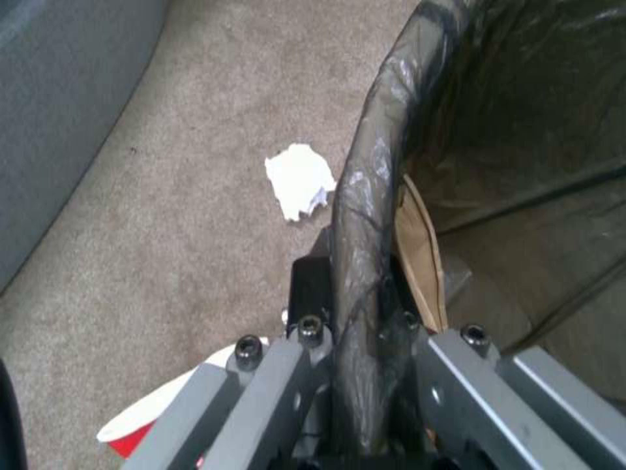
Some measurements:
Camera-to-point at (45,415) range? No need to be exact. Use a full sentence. The z-distance from the camera to the point at (45,415) is 38 cm.
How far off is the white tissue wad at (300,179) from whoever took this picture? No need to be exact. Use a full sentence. Seen from the camera, the white tissue wad at (300,179) lies at a depth of 50 cm.
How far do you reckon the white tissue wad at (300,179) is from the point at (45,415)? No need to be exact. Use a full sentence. The Euclidean distance from the white tissue wad at (300,179) to the point at (45,415) measures 39 cm.
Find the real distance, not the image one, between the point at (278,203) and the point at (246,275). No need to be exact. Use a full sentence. A string stretched from the point at (278,203) to the point at (246,275) would measure 10 cm.
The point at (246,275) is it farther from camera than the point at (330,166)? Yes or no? No.
